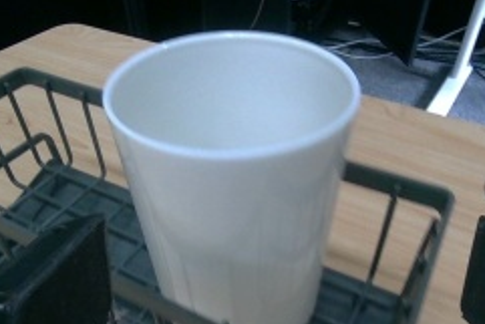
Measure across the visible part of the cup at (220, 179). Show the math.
Actual span ≈ 6.1 cm
Endpoints: (122, 158), (332, 203)
Span in pixels = √((332 − 122)² + (203 − 158)²) = 215 px
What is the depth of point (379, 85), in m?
1.588
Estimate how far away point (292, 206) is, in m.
0.116
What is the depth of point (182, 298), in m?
0.150
